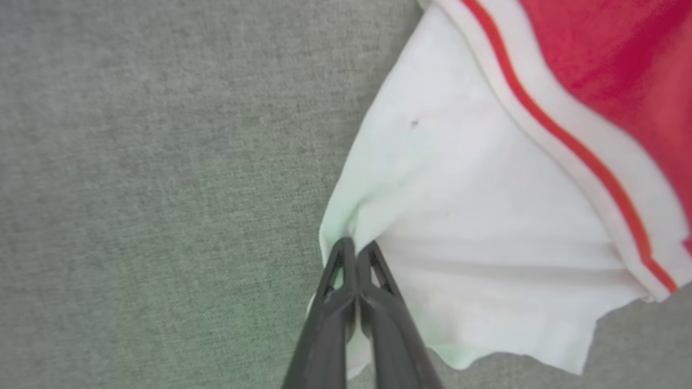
What's the camera's distance to the surface at 327,124, in centimetres? -> 10.1 centimeters
What's the camera's distance to the surface at 74,280, in centimetres? -> 10.5 centimeters
What's the camera's distance to the surface at 58,216, in centimetres? -> 10.3 centimeters
What's the camera's distance to the surface at 344,29, in centimetres? -> 9.8 centimeters
What's the camera's distance to the surface at 206,117, in centimetres? -> 10.1 centimeters
What's the camera's distance to the surface at 84,315, in centimetres? -> 10.7 centimeters
